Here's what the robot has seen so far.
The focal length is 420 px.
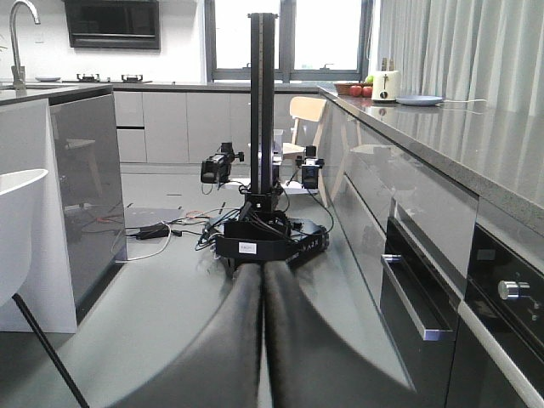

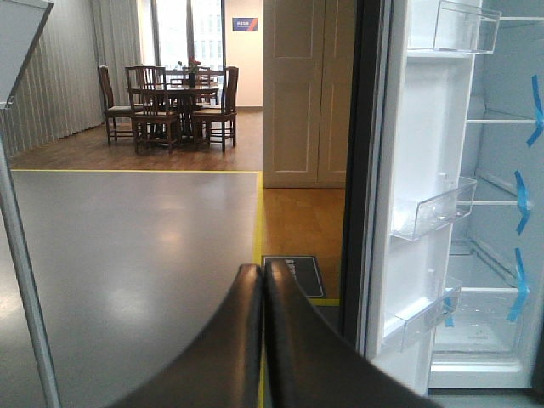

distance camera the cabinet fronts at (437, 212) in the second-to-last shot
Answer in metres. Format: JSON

{"result_m": 1.03}

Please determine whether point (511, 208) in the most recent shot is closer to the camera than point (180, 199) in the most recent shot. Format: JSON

{"result": true}

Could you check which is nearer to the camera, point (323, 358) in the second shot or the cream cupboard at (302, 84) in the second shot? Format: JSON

{"result": "point (323, 358) in the second shot"}

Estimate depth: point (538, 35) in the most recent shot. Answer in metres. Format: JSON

{"result_m": 1.28}

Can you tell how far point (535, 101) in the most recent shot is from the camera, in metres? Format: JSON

{"result_m": 1.30}

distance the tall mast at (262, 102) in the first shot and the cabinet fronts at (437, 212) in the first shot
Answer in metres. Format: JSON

{"result_m": 1.13}

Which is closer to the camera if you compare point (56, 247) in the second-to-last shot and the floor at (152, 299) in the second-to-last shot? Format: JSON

{"result": "point (56, 247) in the second-to-last shot"}

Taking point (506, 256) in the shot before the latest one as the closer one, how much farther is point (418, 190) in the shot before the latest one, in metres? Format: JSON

{"result_m": 0.43}

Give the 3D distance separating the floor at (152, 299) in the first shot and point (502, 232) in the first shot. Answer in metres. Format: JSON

{"result_m": 1.52}

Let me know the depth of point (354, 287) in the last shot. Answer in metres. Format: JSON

{"result_m": 0.95}

